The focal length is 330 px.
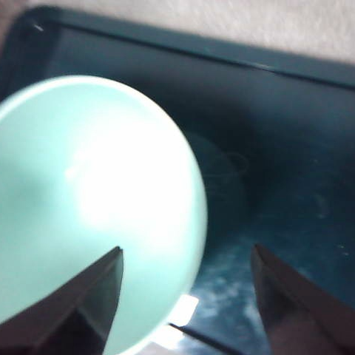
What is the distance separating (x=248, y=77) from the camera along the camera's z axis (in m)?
0.176

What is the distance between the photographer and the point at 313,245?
0.159 m

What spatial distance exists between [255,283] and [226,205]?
2.54 inches

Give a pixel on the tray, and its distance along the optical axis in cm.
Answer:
(313,170), 16.2 cm

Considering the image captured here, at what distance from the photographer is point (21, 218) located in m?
0.183

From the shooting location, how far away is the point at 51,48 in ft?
0.710

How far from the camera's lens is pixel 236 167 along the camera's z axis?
0.174 metres

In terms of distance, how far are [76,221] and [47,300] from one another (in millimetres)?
115

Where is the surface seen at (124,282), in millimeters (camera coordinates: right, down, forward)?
(-28, 56, 178)

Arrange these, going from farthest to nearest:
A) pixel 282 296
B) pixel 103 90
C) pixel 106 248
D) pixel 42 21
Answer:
1. pixel 42 21
2. pixel 106 248
3. pixel 103 90
4. pixel 282 296

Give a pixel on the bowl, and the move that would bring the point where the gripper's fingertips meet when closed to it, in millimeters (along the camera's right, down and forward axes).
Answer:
[69, 208], offset (-67, -11, 73)

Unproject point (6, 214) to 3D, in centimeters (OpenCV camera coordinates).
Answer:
(-8.9, 2.0, 17.7)

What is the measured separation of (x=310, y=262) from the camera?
159 millimetres

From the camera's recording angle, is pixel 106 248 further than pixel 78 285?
Yes

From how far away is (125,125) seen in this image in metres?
0.166

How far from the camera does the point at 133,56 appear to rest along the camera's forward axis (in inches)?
7.81

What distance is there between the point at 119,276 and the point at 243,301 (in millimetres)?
77

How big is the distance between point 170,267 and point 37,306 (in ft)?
0.268
